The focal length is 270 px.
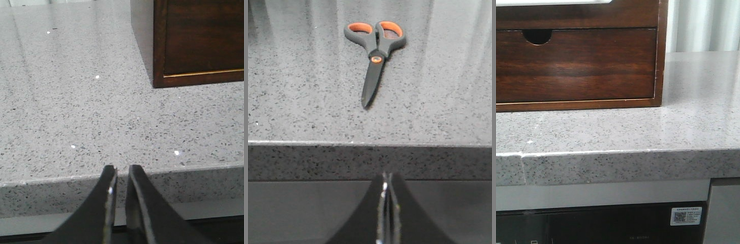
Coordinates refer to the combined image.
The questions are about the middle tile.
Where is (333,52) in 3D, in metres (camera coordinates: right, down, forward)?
(-0.042, -0.079, 0.313)

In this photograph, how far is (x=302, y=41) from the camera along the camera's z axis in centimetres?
33.3

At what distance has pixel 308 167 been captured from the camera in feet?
0.680

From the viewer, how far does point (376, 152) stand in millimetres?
200

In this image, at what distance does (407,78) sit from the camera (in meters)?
0.273

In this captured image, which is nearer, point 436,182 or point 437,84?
point 436,182

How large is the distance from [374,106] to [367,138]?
4.2 cm

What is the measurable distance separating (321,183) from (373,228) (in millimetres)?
148

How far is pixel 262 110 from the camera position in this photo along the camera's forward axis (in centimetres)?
22.3

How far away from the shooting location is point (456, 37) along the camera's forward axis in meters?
0.367

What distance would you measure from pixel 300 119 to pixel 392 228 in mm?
146

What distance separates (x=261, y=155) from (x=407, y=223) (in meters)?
0.153

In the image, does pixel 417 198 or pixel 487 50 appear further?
pixel 487 50

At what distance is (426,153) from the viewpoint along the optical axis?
20.1 cm

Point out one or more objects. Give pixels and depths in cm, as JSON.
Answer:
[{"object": "scissors", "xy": [376, 51], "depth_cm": 30.2}]

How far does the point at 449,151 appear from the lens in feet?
0.656

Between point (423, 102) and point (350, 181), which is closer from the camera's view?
point (350, 181)

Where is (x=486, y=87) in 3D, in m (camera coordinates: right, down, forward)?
(0.116, -0.034, 0.263)
